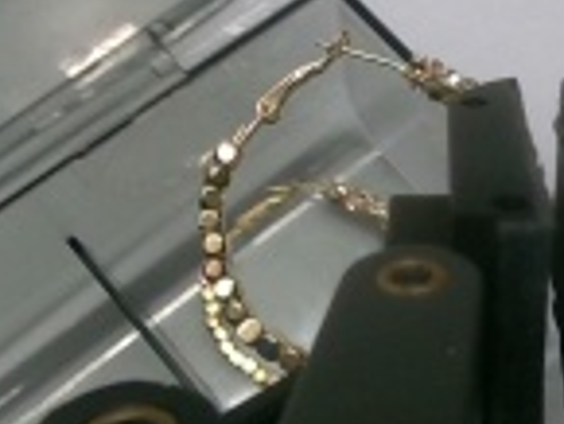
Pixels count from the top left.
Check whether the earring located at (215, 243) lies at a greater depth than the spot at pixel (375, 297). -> yes
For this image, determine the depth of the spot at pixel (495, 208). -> 9 centimetres
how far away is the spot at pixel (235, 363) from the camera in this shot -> 17 centimetres
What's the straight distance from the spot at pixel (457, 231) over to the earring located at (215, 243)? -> 9 centimetres
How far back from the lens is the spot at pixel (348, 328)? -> 7 centimetres
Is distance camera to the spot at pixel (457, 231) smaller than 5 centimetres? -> no
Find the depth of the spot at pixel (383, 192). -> 18 centimetres
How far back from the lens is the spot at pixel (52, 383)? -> 17 centimetres
